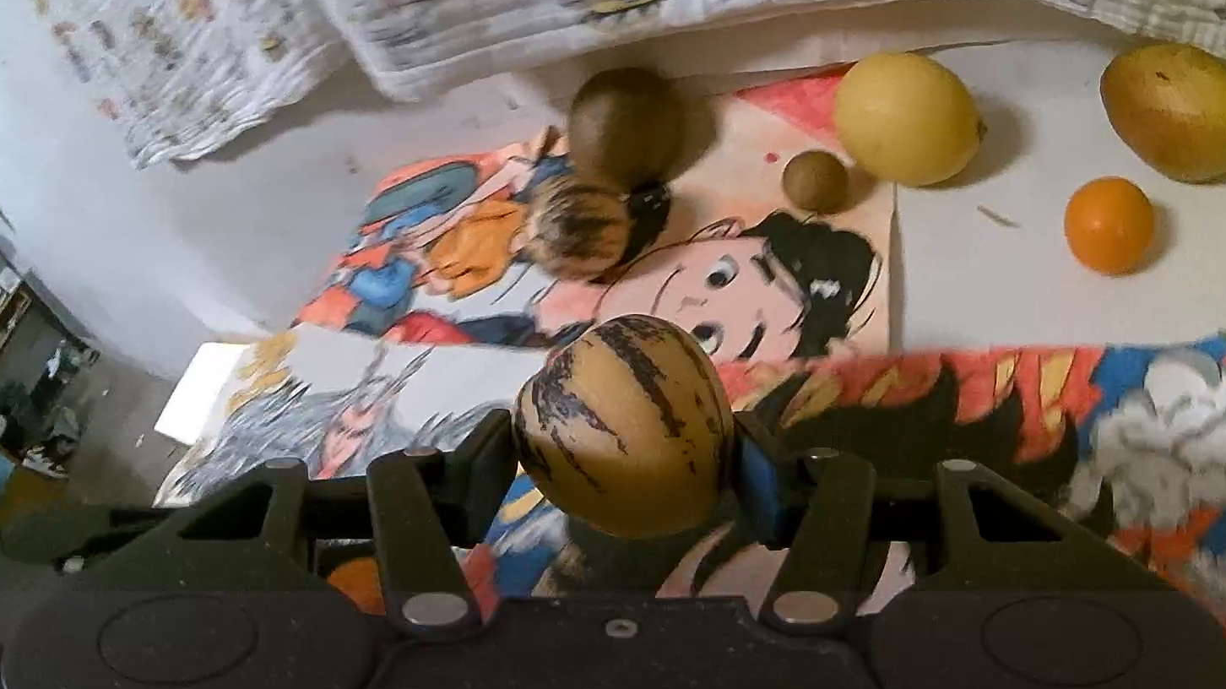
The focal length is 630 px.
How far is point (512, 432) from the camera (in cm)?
12.7
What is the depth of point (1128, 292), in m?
0.168
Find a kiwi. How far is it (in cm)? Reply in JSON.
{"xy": [629, 125], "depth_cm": 30.7}
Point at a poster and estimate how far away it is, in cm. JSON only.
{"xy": [785, 277], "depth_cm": 24.8}
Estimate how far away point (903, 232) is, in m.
0.236
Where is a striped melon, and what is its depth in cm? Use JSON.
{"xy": [625, 425], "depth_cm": 11.3}
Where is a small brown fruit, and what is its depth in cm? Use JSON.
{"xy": [814, 178], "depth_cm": 24.9}
